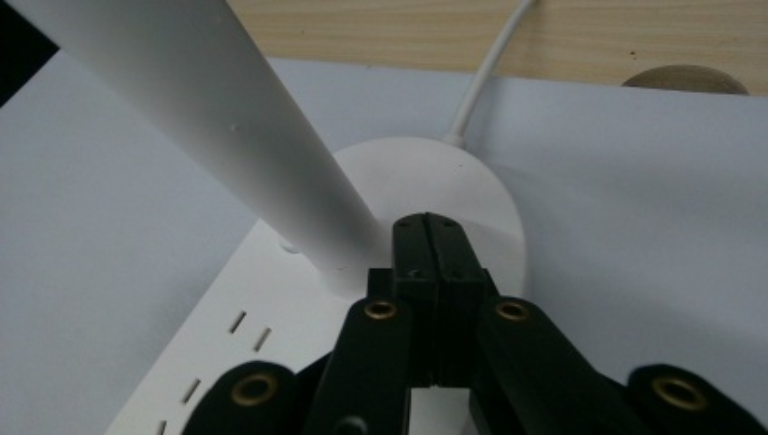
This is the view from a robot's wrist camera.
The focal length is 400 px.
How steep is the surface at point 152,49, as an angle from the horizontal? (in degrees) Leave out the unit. 88
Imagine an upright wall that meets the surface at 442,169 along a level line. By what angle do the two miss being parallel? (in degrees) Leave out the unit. 89
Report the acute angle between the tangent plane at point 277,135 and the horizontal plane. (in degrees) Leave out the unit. 90
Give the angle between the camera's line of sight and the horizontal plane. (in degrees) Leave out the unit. 54
